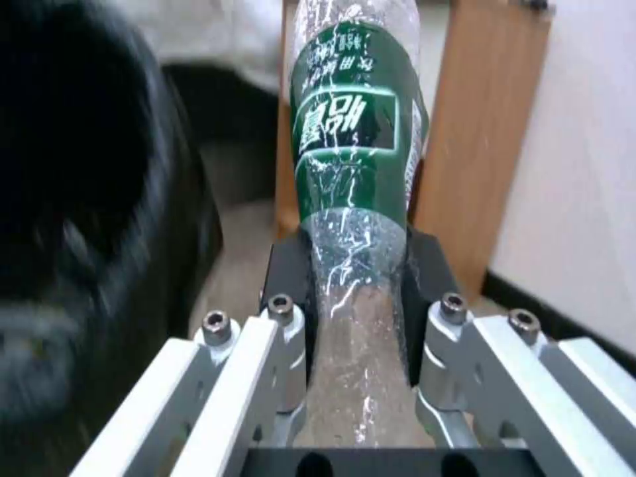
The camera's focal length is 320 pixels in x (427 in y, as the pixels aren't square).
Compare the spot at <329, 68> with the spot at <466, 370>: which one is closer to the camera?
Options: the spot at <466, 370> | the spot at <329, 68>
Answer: the spot at <466, 370>
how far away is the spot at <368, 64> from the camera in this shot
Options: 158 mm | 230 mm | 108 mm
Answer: 108 mm
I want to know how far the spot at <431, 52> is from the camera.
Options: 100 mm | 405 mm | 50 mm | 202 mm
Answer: 405 mm
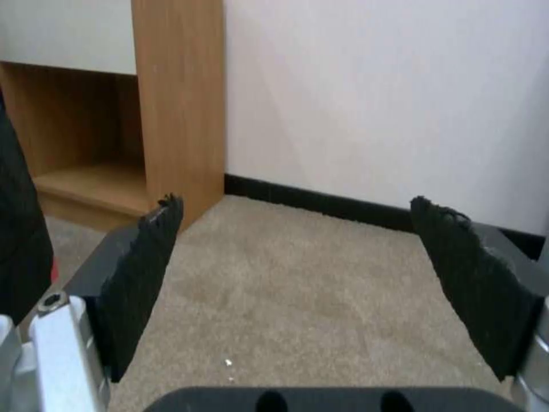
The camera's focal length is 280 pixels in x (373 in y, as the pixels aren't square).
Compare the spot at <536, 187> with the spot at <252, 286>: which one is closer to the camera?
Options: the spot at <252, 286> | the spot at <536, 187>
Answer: the spot at <252, 286>
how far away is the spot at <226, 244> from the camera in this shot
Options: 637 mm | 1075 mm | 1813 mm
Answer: 637 mm
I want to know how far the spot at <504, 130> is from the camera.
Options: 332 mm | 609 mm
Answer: 609 mm
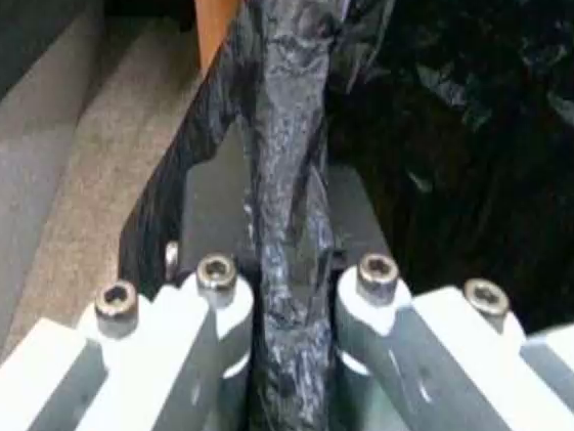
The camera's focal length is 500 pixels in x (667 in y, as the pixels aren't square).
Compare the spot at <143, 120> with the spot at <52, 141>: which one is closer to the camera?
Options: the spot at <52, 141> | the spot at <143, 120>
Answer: the spot at <52, 141>
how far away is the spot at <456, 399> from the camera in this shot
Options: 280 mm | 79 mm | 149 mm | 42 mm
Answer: 79 mm
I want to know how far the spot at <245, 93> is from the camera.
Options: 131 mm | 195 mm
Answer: 131 mm
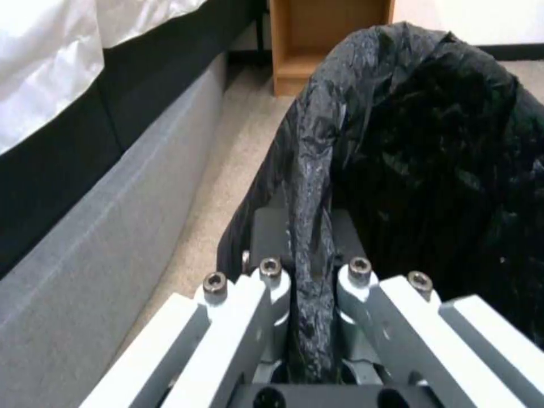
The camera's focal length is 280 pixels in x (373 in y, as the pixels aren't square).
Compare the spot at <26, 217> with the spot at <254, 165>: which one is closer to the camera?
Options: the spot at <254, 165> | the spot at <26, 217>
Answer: the spot at <26, 217>
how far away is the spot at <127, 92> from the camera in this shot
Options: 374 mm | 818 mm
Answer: 374 mm
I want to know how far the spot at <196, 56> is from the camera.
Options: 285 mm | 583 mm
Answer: 583 mm
